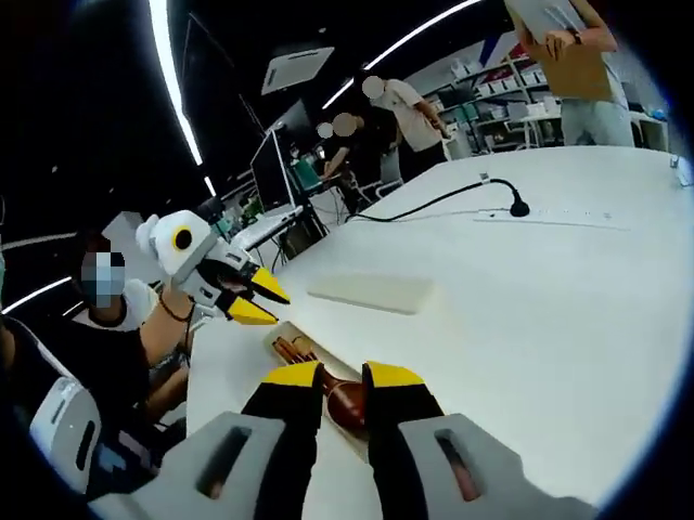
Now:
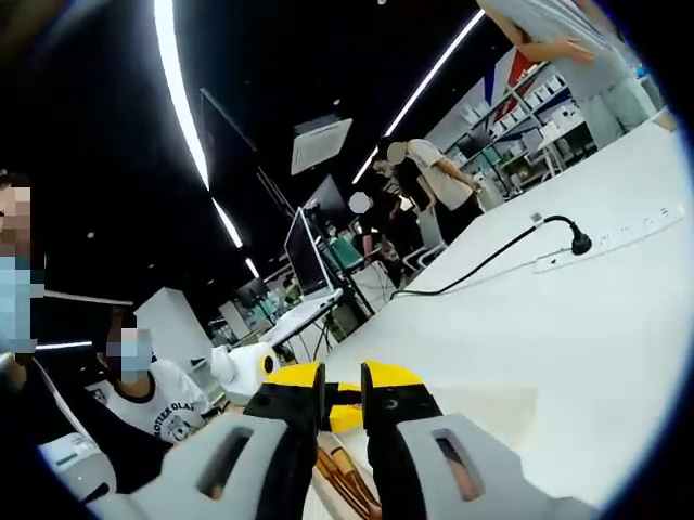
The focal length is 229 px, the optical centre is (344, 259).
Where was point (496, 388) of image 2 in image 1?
[498, 424]
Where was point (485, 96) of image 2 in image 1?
[480, 57]
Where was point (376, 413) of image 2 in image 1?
on the gripper
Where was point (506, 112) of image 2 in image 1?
[498, 78]
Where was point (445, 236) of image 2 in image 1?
[403, 174]
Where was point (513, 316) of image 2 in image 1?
[519, 317]
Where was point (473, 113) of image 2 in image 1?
[463, 68]
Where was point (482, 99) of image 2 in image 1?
[476, 58]
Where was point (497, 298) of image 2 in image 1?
[493, 280]
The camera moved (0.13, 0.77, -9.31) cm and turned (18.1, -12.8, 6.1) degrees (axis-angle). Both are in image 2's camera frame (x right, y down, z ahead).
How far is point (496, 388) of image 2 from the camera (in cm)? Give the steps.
Match in image 1: (498, 424)
Lens distortion: too large to triangulate
Depth by eye ≈ 12.1 cm
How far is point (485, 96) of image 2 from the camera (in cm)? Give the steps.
Match in image 1: (480, 57)
Lens distortion: too large to triangulate
Depth by eye ≈ 303.9 cm
